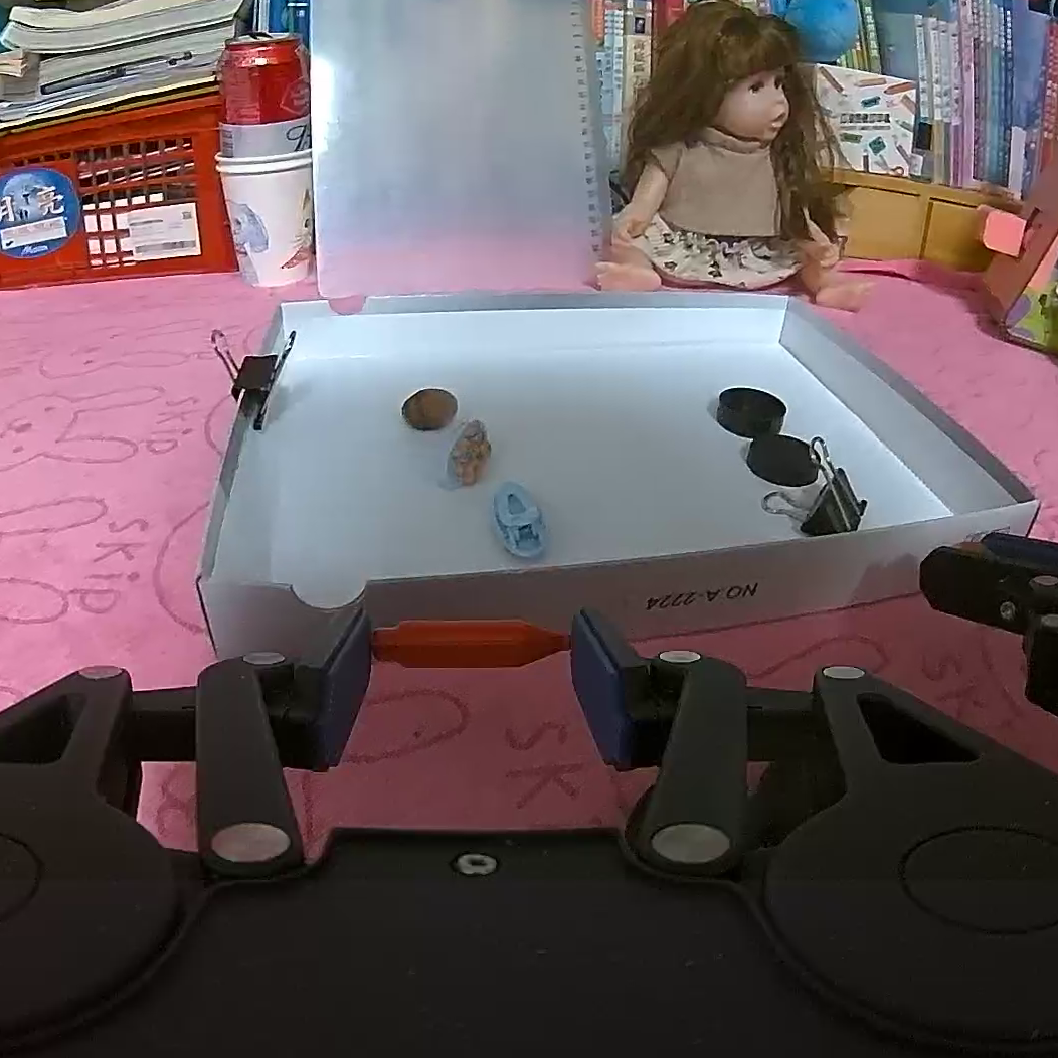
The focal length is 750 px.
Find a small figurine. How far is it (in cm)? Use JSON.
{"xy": [469, 454], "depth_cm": 30.3}
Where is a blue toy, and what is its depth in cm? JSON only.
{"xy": [520, 519], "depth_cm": 26.7}
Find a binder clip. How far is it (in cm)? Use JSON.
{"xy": [831, 500], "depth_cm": 27.3}
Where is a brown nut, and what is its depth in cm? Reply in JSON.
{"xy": [430, 410], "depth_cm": 33.3}
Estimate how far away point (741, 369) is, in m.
0.404
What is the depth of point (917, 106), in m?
0.588
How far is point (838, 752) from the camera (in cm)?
7.1
